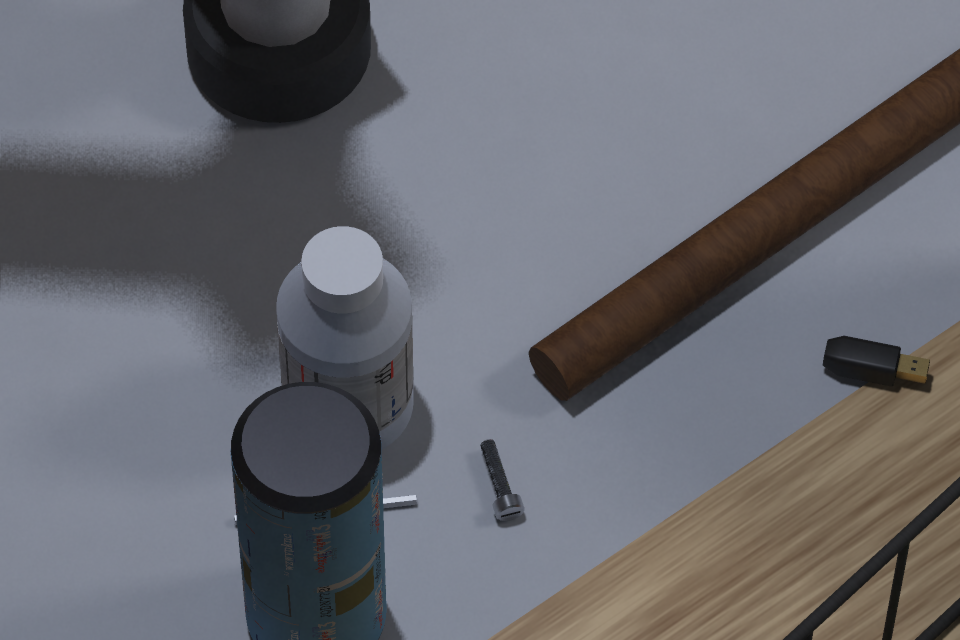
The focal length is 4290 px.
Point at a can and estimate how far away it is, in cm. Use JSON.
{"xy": [310, 515], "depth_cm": 149.7}
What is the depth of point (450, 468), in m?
1.65
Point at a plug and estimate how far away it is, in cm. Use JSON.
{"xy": [872, 361], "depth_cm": 166.4}
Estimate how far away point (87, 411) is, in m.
1.67
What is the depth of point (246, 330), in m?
1.69
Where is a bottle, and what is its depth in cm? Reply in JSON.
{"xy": [350, 326], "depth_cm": 158.8}
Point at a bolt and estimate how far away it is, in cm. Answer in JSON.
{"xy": [505, 500], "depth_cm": 163.4}
